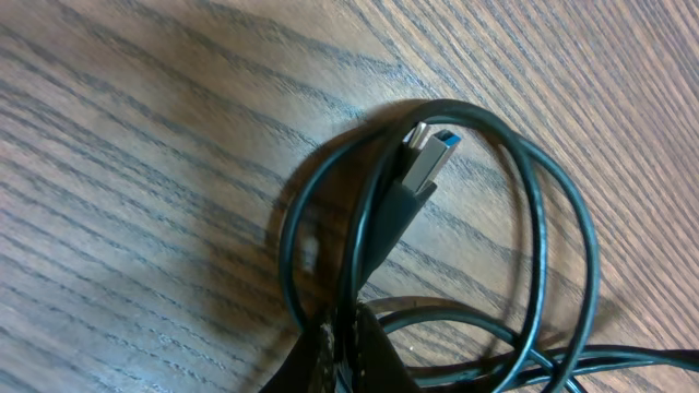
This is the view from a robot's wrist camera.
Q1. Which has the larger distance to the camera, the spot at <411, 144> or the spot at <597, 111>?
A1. the spot at <597, 111>

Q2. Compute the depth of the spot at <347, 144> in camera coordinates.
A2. 106 millimetres

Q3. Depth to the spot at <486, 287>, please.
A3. 128 millimetres

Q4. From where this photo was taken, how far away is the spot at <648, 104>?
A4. 138 millimetres

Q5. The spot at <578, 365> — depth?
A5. 137 millimetres

